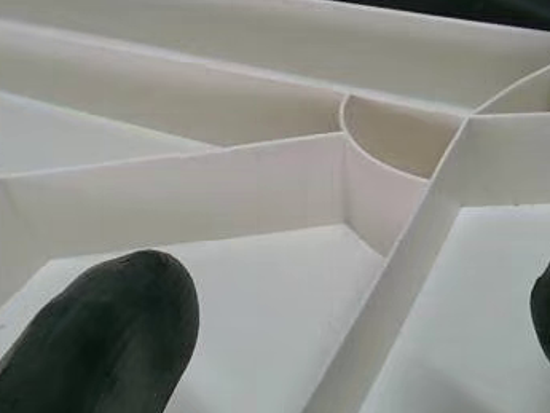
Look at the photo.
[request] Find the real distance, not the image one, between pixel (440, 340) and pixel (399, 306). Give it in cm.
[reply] 1.2 cm.
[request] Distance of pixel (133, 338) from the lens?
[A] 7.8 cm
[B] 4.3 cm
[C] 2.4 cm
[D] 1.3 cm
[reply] [A] 7.8 cm
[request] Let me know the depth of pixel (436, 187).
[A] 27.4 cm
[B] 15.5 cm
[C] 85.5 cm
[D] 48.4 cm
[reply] [B] 15.5 cm
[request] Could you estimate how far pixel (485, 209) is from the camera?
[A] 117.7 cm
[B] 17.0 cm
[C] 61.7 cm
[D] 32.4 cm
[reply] [B] 17.0 cm
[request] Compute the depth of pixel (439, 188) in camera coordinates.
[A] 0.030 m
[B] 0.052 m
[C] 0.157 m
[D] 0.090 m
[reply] [C] 0.157 m
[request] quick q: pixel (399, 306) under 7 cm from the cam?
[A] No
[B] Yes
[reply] [A] No
